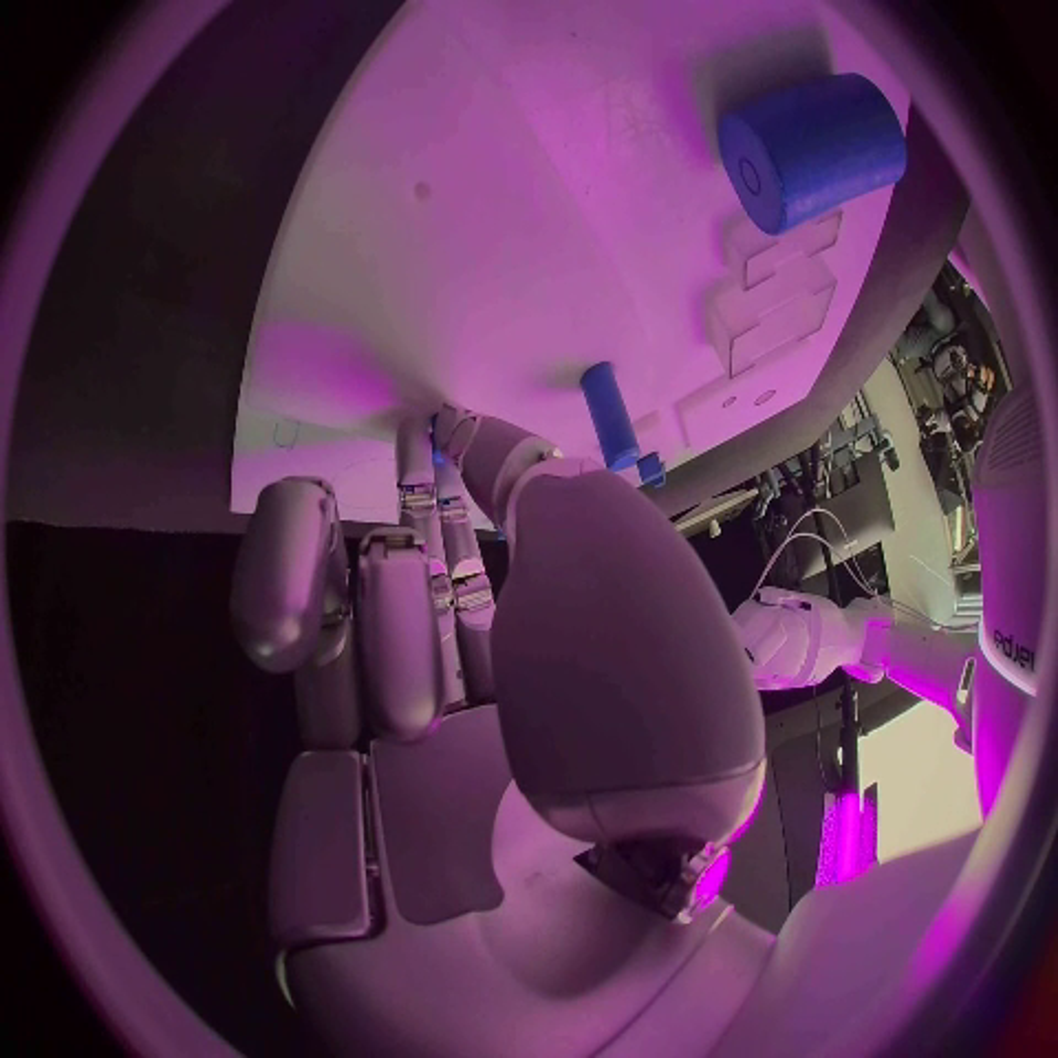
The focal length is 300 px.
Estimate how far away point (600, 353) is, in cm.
13.6
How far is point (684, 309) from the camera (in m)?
0.12
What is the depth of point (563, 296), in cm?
10.3
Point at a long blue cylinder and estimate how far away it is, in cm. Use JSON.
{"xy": [607, 408], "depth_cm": 12.0}
